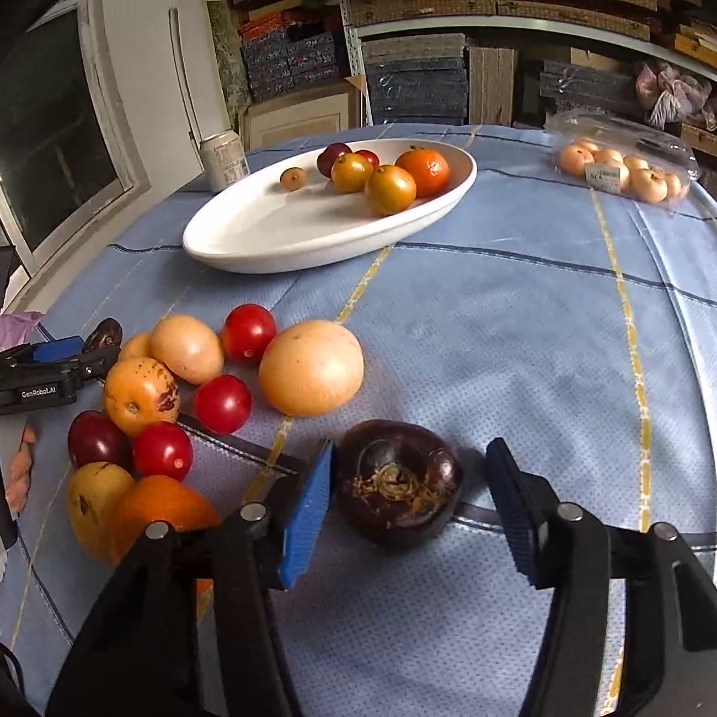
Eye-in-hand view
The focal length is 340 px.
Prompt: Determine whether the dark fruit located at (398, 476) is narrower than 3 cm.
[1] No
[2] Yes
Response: 1

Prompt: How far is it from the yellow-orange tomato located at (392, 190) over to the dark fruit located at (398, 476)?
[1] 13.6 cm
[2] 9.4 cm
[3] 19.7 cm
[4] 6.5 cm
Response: 3

